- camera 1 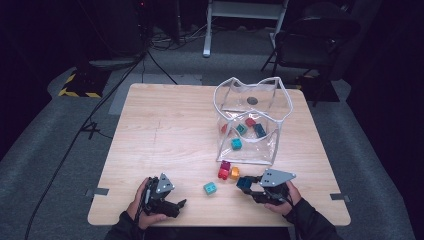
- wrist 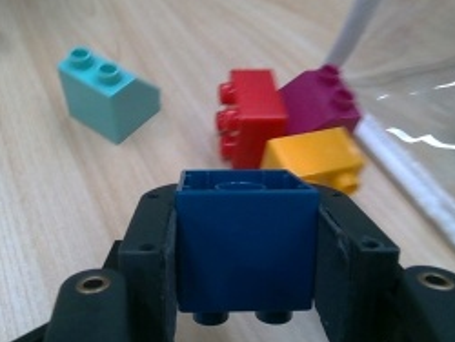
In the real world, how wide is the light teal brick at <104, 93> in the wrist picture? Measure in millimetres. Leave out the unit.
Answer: 43
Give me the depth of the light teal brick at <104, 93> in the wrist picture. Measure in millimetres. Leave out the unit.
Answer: 160
